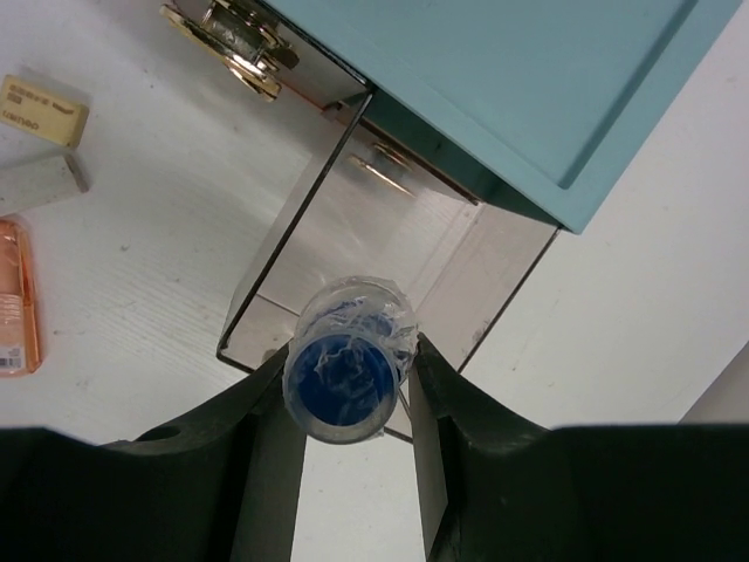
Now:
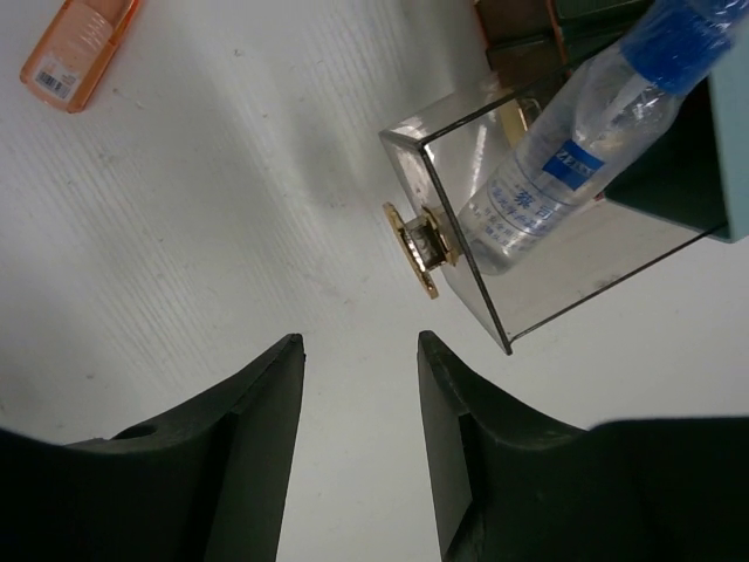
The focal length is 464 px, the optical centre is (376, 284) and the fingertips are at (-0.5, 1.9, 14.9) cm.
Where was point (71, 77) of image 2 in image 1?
[15, 349]
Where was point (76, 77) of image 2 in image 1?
[19, 347]
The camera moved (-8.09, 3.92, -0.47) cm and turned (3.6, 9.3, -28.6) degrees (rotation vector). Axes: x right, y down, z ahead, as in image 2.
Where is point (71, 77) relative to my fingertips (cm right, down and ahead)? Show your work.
Same point in image 1: (15, 349)
Lens distortion: small
With the camera's turn undone = (15, 349) rotated by (-3.6, -9.3, 28.6) degrees = (-113, 160)
Parallax in x = -113 − 71 = -184 px
Pixels from centre = -113 − 376 = -489 px
Depth = (focal length × move right − pixels from centre × move ahead) ÷ parallax = (464 × (-8.09) − (-489) × (-0.47)) ÷ (-184) = (-3753.76 − 229.83) ÷ (-184) = -3983.59 ÷ (-184) = 21.6 cm
Right of the camera ≈ -14.4 cm
Down from the camera ≈ -9.8 cm
From the fingertips = (right, down, depth) − fingertips = (-14.4, -9.8, 21.6) − (-0.5, 1.9, 14.9) = (-13.9, -11.7, 6.7) cm
Is that point where the fingertips would close? no
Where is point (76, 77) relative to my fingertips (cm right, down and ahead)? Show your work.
Same point in image 1: (19, 347)
Lens distortion: small
With the camera's turn undone = (19, 347) rotated by (-3.6, -9.3, 28.6) degrees = (-107, 160)
Parallax in x = -107 − 76 = -183 px
Pixels from centre = -107 − 376 = -483 px
Depth = (focal length × move right − pixels from centre × move ahead) ÷ parallax = (464 × (-8.09) − (-483) × (-0.47)) ÷ (-183) = (-3753.76 − 227.01) ÷ (-183) = -3980.77 ÷ (-183) = 21.8 cm
Right of the camera ≈ -14.4 cm
Down from the camera ≈ -9.8 cm
From the fingertips = (right, down, depth) − fingertips = (-14.4, -9.8, 21.8) − (-0.5, 1.9, 14.9) = (-13.9, -11.7, 6.9) cm
Is that point where the fingertips would close? no
